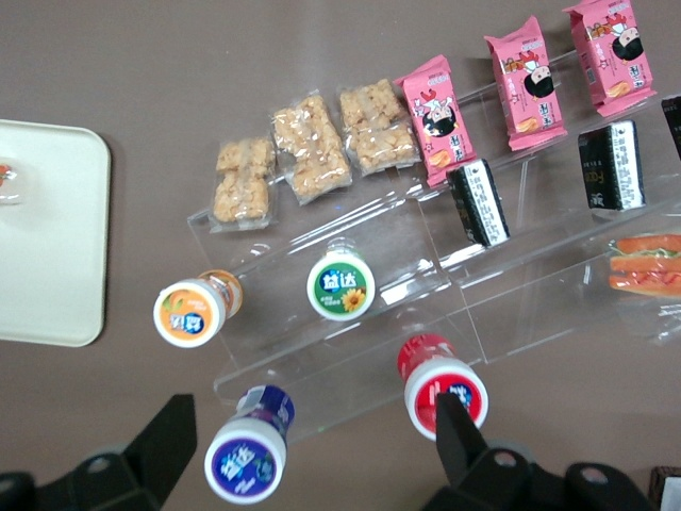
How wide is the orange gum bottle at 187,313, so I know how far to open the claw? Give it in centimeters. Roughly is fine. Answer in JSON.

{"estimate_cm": 5}

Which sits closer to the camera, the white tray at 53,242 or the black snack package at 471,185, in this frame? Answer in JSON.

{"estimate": "black snack package"}

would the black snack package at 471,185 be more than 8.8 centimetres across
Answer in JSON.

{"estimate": false}

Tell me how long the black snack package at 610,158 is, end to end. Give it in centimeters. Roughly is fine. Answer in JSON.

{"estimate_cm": 7}

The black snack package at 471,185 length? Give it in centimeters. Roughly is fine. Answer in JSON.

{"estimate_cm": 7}

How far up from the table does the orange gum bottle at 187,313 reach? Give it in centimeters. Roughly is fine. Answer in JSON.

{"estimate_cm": 17}

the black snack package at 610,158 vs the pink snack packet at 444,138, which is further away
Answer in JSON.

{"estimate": "pink snack packet"}

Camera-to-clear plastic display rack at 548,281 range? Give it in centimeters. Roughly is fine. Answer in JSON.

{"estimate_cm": 50}

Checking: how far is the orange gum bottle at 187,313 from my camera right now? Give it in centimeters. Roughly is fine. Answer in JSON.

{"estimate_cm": 33}

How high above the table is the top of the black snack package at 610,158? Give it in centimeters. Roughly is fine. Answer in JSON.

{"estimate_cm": 14}

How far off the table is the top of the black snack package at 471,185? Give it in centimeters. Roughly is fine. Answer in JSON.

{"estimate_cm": 14}

